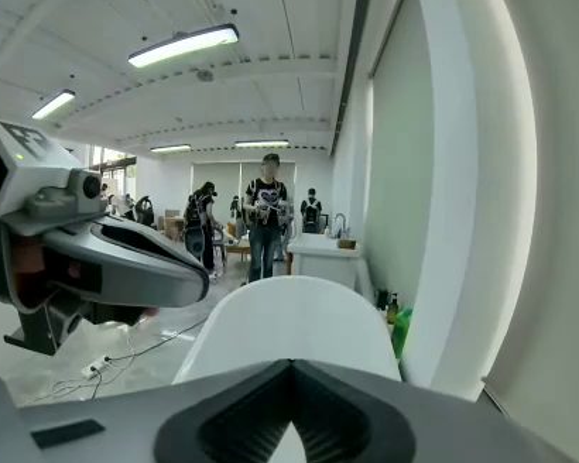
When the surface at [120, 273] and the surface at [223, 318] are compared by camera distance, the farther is the surface at [223, 318].
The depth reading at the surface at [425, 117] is 87.0 centimeters.
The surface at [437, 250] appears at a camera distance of 49.3 centimeters.
